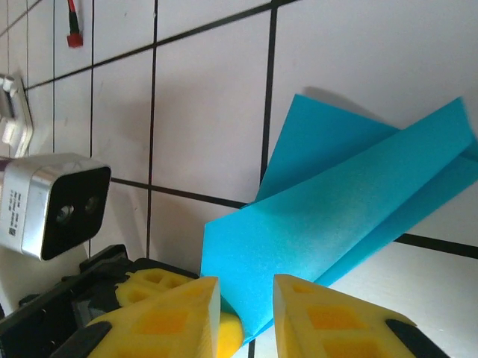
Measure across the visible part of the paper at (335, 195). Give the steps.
Real span ~ 6.5 cm
Edges: (285, 123), (374, 250)
Span in pixels = sqrt((374 - 285)**2 + (250 - 123)**2) = 155 px
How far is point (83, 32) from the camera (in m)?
0.279
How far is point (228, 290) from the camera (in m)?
0.142
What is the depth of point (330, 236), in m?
0.116
